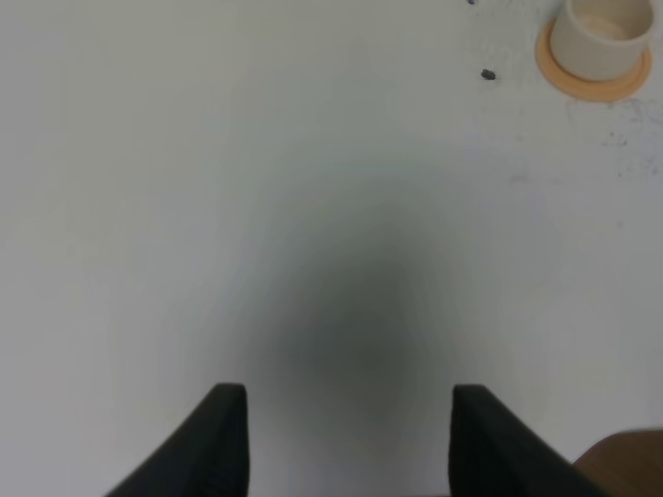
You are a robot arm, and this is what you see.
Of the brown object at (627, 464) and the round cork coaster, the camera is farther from the round cork coaster.
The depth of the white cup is 13 inches.
